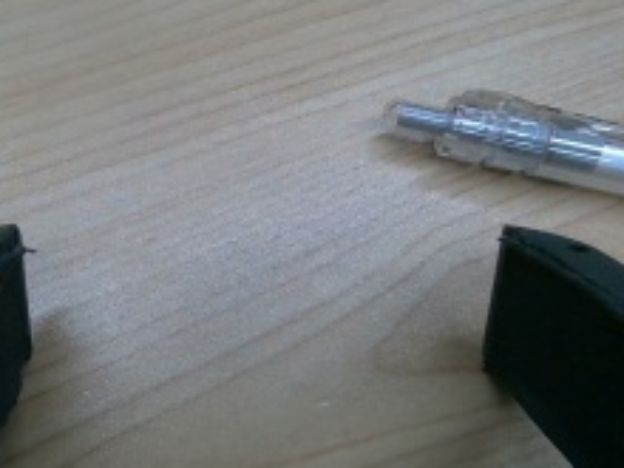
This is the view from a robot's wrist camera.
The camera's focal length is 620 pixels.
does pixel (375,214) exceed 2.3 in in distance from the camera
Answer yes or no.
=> Yes
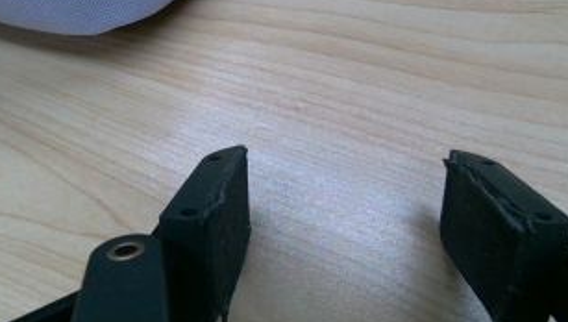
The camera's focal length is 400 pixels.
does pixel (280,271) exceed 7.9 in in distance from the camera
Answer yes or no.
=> No
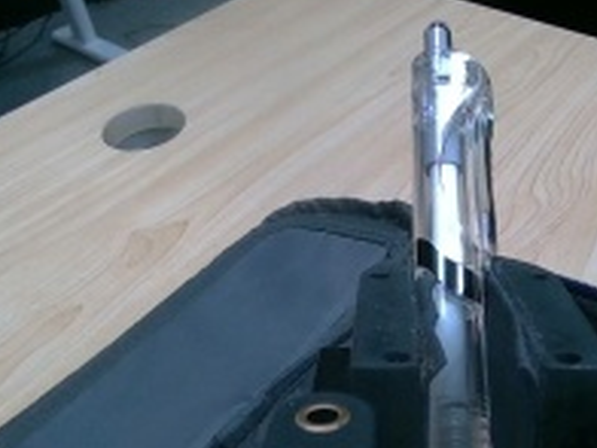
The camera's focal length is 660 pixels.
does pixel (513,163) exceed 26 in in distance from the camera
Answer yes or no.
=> No
